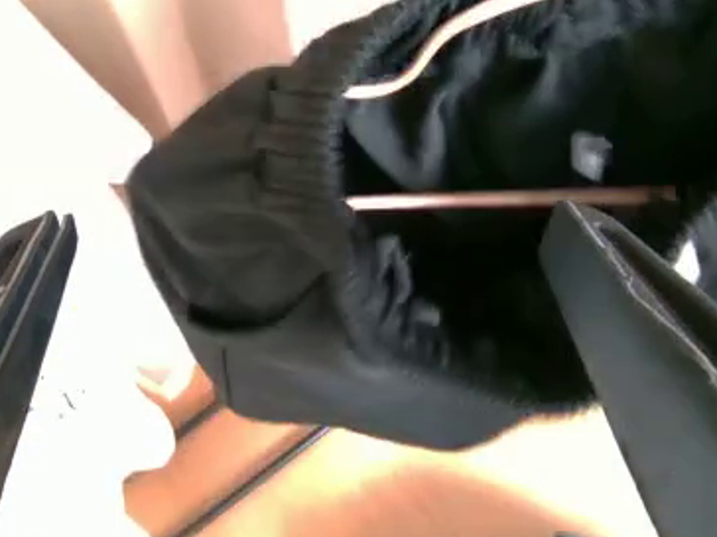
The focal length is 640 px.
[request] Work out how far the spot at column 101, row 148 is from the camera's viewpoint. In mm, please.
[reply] 580mm
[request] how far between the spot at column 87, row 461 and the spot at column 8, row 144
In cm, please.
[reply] 36.4cm
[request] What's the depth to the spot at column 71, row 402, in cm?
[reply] 60.3cm
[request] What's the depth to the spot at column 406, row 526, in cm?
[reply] 120.7cm
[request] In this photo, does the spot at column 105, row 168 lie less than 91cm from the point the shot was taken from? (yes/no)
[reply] yes
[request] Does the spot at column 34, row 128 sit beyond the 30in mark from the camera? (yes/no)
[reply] no
